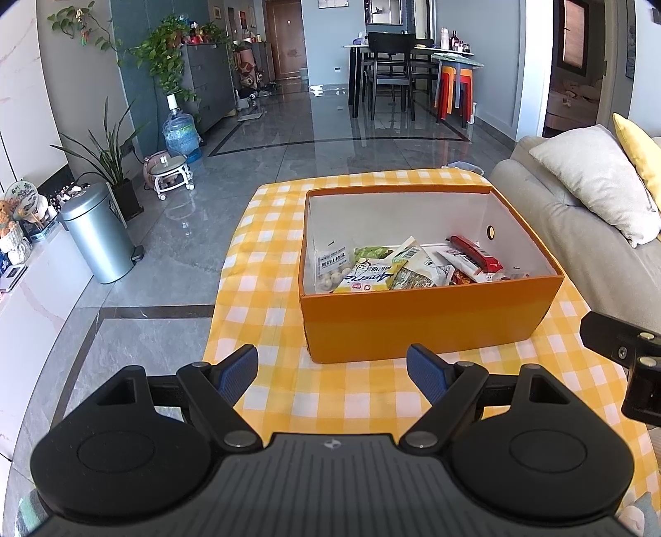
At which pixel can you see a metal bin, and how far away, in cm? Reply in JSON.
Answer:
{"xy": [99, 235], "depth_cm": 99.3}

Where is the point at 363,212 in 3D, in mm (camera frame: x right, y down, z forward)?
(47, -98, 459)

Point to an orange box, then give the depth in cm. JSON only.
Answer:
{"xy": [425, 318], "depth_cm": 30.1}

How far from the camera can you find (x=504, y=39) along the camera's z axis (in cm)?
162.8

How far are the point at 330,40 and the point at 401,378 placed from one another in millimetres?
4905

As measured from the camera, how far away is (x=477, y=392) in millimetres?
78

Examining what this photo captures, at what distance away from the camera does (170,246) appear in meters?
1.284

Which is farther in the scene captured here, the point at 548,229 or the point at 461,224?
the point at 548,229

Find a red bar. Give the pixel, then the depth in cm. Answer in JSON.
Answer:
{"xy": [476, 253], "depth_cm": 42.0}

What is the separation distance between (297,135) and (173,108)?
1.045 metres

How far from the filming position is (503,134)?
6.836ft

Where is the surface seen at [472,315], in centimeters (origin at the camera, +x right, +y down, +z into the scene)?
(15.0, 4.2, 30.4)

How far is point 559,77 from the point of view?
283.6cm

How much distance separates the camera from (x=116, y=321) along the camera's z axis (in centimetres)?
96.0

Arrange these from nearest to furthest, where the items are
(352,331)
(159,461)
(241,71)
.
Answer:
1. (159,461)
2. (352,331)
3. (241,71)

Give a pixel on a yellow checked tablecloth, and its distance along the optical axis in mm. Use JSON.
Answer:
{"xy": [264, 264], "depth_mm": 498}

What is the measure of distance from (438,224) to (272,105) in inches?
151.61

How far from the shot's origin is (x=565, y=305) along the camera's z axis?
0.384 m

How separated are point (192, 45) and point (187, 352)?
258.0cm

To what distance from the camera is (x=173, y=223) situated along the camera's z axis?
144.4 cm

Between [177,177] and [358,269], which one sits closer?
[358,269]
